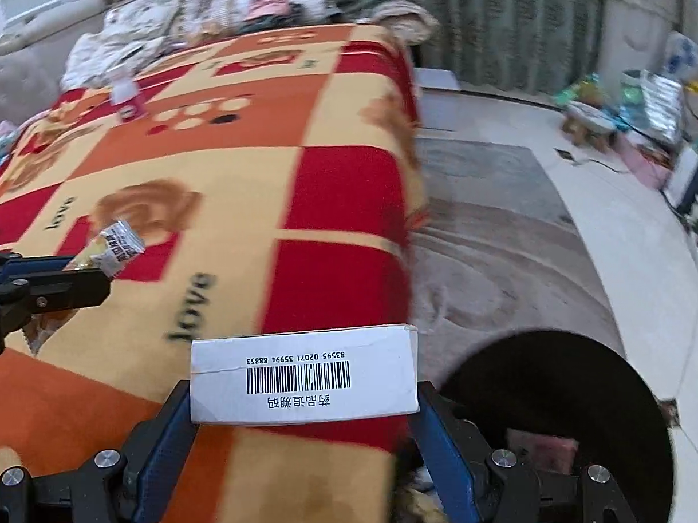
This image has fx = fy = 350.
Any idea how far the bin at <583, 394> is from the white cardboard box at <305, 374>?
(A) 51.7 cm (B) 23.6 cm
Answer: B
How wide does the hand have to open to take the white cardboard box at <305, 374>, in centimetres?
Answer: 2.6 cm
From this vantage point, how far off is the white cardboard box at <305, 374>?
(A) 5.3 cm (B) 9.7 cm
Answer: B
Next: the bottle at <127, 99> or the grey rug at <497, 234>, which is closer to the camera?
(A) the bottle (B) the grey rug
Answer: A
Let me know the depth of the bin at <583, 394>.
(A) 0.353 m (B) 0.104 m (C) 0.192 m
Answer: C
